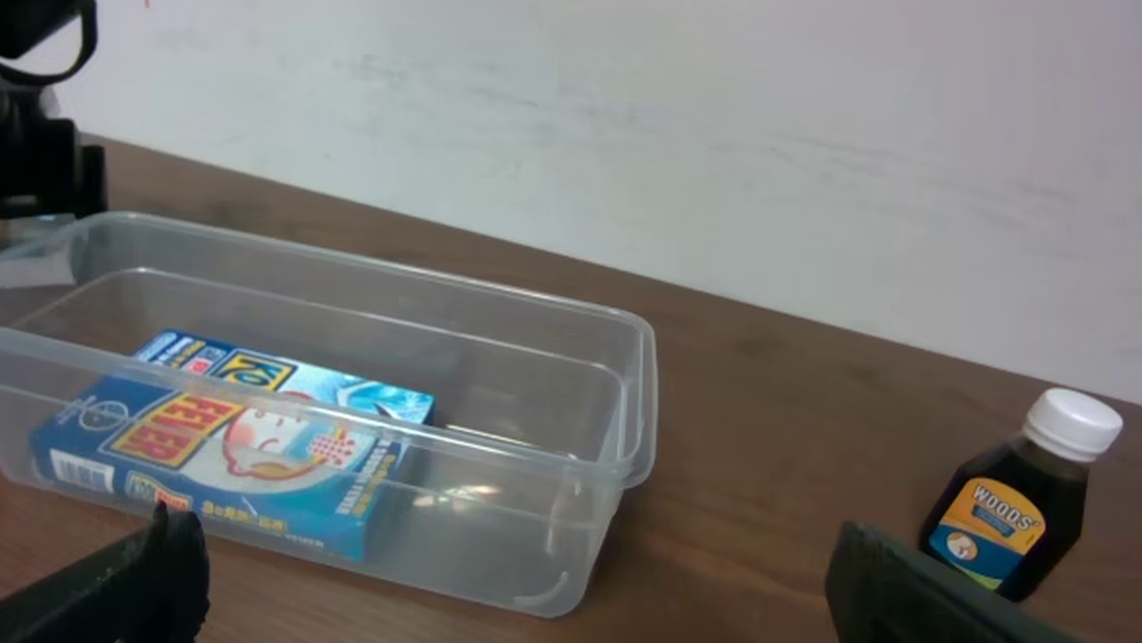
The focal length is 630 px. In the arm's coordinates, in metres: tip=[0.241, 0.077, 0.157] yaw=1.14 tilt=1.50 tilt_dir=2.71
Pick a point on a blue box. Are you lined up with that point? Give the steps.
Blue box: pixel (279, 475)
Spot straight below the gripper: below the image
Gap right in the image ~ -0.095 m
Gap up in the image ~ 0.139 m
Image right, in the arm's axes = (cos(yaw), sin(yaw)) = (cos(1.14), sin(1.14)) = (0.418, 0.909)
Image up, in the arm's axes = (-sin(yaw), cos(yaw)) = (-0.909, 0.418)
Move = gap right * image right + gap up * image up = -0.095 * (0.418, 0.909) + 0.139 * (-0.909, 0.418) = (-0.166, -0.028) m
Goal = tip + move = (0.241, 0.077) + (-0.166, -0.028) = (0.075, 0.049) m
Length of the move = sqrt((-0.166)**2 + (-0.028)**2) = 0.168 m
Lined up (within 0.02 m)? 0.168 >= 0.02, so no
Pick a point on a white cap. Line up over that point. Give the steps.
White cap: pixel (1075, 425)
Spot straight below the gripper: below the image
Gap right in the image ~ 0.244 m
Gap up in the image ~ 0.152 m
Image right, in the arm's axes = (cos(yaw), sin(yaw)) = (cos(1.14), sin(1.14)) = (0.418, 0.909)
Image up, in the arm's axes = (-sin(yaw), cos(yaw)) = (-0.909, 0.418)
Move = gap right * image right + gap up * image up = 0.244 * (0.418, 0.909) + 0.152 * (-0.909, 0.418) = (-0.036, 0.285) m
Goal = tip + move = (0.241, 0.077) + (-0.036, 0.285) = (0.205, 0.362) m
Length of the move = sqrt((-0.036)**2 + 0.285**2) = 0.287 m
Lined up to begin with (within 0.02 m)? 0.287 >= 0.02, so no
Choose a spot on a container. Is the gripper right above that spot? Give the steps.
Container: pixel (533, 363)
Spot straight below the gripper: below the image
Gap right in the image ~ 0.015 m
Gap up in the image ~ 0.235 m
Image right, in the arm's axes = (cos(yaw), sin(yaw)) = (cos(1.14), sin(1.14)) = (0.418, 0.909)
Image up, in the arm's axes = (-sin(yaw), cos(yaw)) = (-0.909, 0.418)
Move = gap right * image right + gap up * image up = 0.015 * (0.418, 0.909) + 0.235 * (-0.909, 0.418) = (-0.207, 0.112) m
Goal = tip + move = (0.241, 0.077) + (-0.207, 0.112) = (0.034, 0.189) m
Length of the move = sqrt((-0.207)**2 + 0.112**2) = 0.235 m
Lined up (within 0.02 m)? 0.235 >= 0.02, so no
